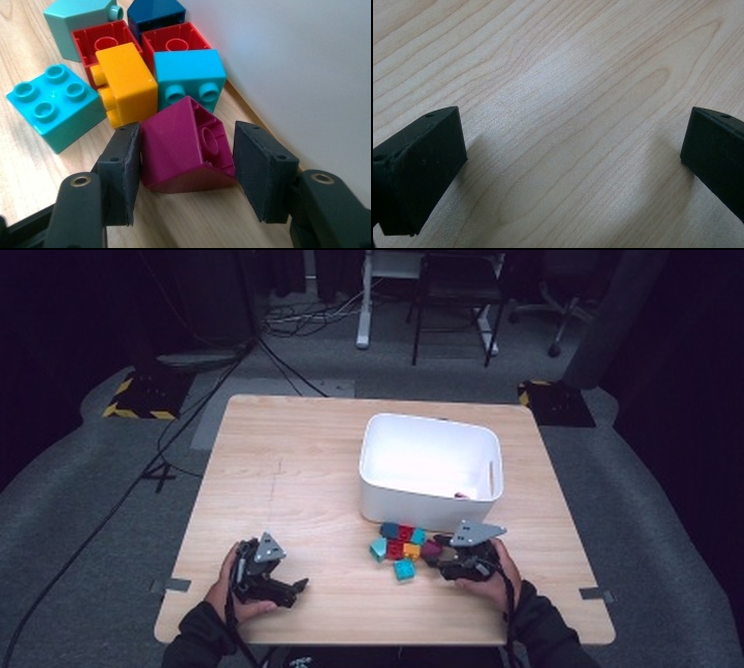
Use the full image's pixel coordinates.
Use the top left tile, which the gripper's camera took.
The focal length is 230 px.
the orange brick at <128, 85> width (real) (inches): 1.0
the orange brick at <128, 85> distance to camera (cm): 9.6
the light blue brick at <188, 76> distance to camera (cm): 10.1
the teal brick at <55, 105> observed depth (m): 0.101
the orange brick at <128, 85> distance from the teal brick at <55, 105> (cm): 3.5
